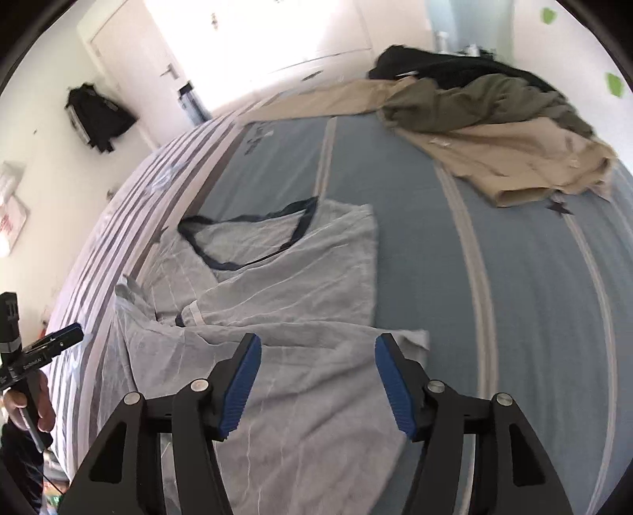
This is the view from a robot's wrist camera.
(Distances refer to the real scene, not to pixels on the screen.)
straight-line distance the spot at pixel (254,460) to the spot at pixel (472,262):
27.3 centimetres
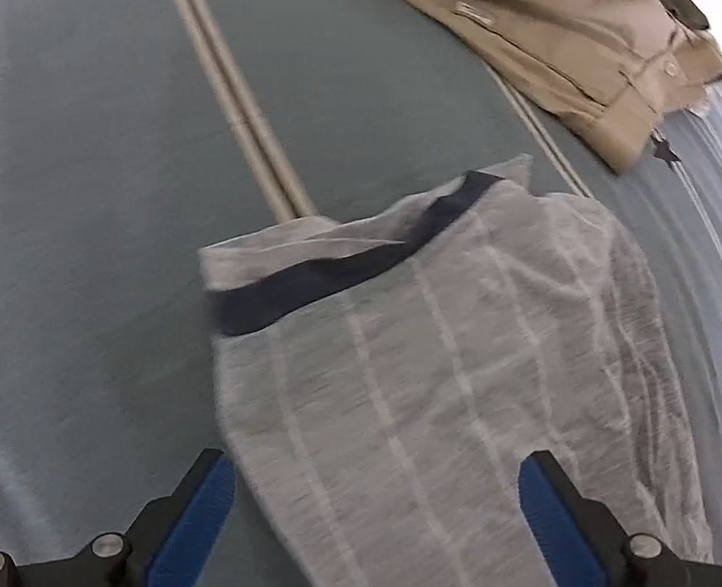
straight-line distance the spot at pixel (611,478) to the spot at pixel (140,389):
19.0 centimetres
